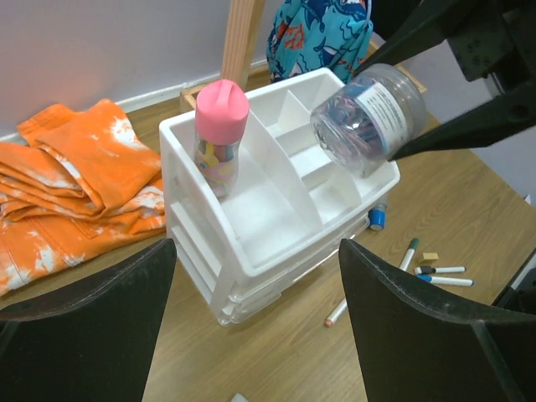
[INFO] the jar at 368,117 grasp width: 7 centimetres
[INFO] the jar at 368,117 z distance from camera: 20 centimetres
